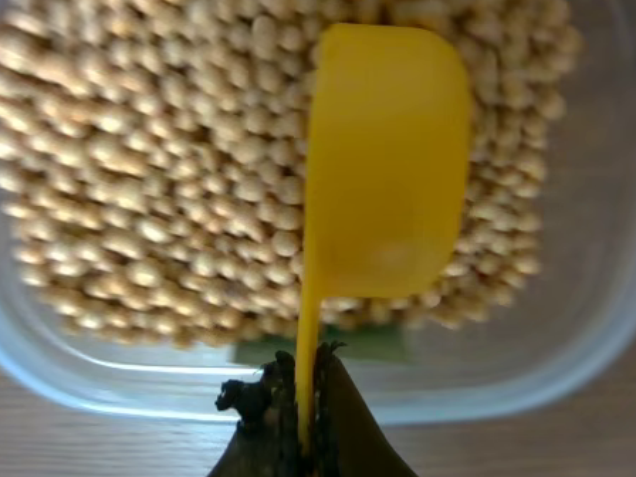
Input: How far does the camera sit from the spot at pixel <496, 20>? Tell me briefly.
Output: Seen from the camera, the spot at pixel <496, 20> lies at a depth of 4.2 in.
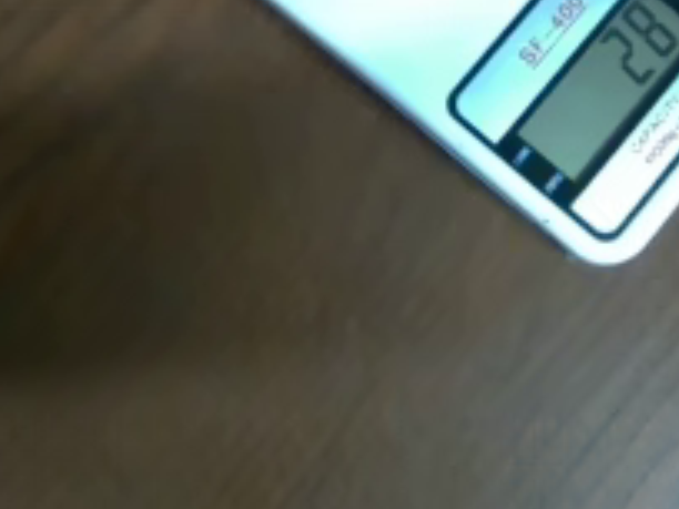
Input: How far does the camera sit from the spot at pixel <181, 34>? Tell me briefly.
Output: Seen from the camera, the spot at pixel <181, 34> lies at a depth of 11.9 in.
